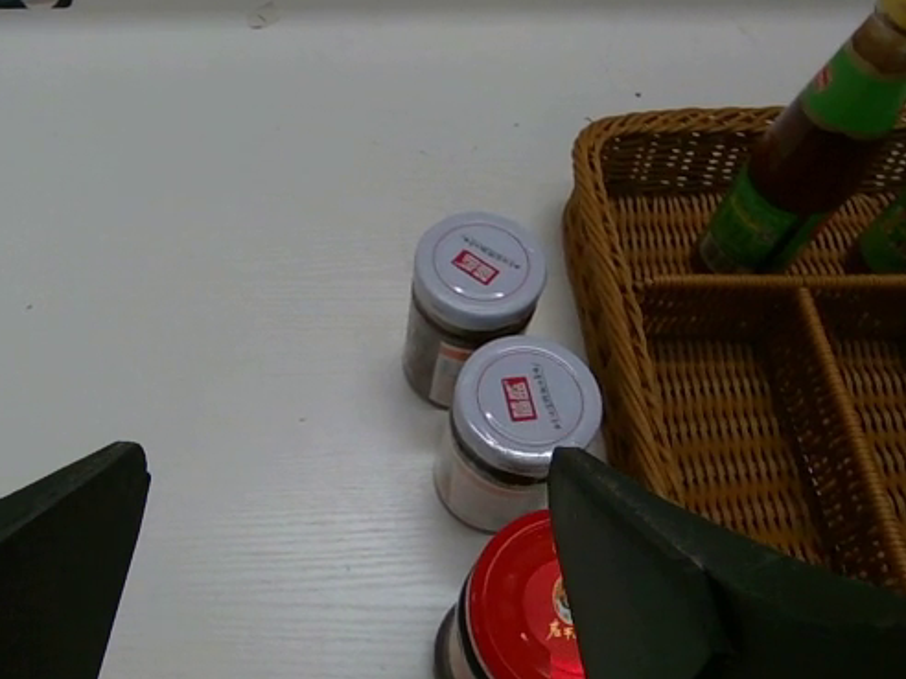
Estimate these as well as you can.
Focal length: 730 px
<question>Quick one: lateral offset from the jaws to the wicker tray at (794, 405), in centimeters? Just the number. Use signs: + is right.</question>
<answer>23.0</answer>
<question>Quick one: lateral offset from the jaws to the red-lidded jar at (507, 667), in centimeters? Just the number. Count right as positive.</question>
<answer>4.6</answer>
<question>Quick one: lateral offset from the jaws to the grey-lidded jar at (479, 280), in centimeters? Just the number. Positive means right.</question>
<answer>5.4</answer>
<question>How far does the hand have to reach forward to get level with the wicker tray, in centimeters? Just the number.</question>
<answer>15.1</answer>
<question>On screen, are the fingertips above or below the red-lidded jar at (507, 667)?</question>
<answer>above</answer>
